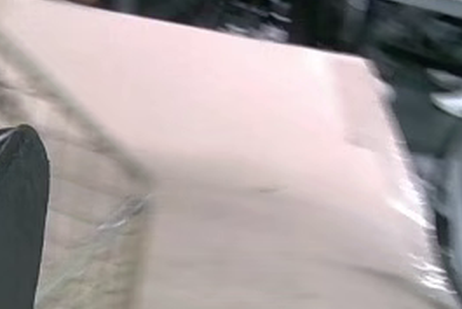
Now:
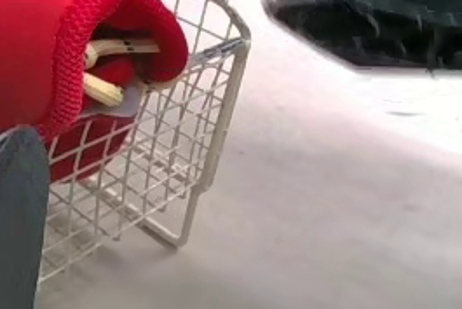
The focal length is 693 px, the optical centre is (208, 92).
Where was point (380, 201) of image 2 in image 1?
[279, 300]
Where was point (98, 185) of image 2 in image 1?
out of view
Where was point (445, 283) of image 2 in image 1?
out of view
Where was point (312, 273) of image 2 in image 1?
out of view
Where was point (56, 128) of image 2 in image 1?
out of view
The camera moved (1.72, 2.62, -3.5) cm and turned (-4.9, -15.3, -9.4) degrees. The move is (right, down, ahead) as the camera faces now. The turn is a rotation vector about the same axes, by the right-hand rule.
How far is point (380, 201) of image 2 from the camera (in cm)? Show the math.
In image 1: (279, 300)
Lens distortion: small
Corrected for the turn = (279, 300) rotated by (4.9, 15.3, 9.4) degrees = (439, 272)
Parallax in y = 272 - 201 = 71 px
Pixels from centre = 272 - 92 = 180 px
Depth = (focal length * move down - pixels from centre * move ahead) / parallax = (693 * 2.62 - 180 * (-3.5)) / 71 = (1815.66 - (-630)) / 71 = 2445.66 / 71 = 34.4 cm
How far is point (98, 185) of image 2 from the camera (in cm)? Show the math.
In image 1: out of view, so can't triangulate
Depth ≈ 31.7 cm
